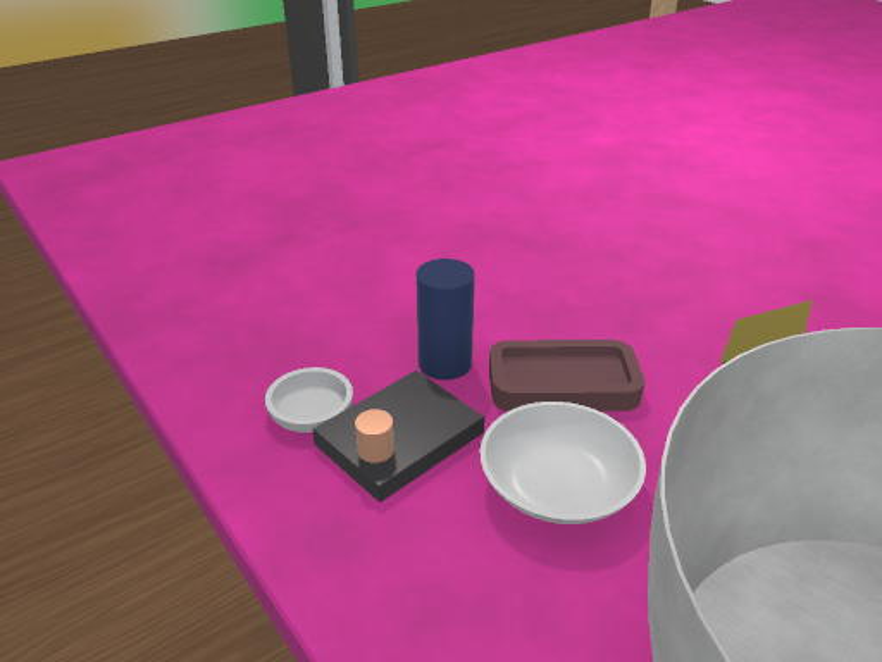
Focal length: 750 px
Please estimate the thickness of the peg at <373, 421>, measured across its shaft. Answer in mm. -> 21 millimetres
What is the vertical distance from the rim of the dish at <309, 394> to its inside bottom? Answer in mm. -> 10 millimetres
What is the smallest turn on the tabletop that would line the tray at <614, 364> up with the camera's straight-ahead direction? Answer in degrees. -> 89 degrees
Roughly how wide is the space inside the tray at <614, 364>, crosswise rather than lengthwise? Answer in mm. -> 40 millimetres
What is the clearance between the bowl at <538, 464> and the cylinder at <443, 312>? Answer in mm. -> 65 millimetres
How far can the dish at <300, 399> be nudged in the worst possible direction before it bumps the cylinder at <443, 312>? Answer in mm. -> 54 millimetres
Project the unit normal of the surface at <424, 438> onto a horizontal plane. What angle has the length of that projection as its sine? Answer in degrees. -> 0 degrees
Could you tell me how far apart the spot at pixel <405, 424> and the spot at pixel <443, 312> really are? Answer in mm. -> 76 millimetres
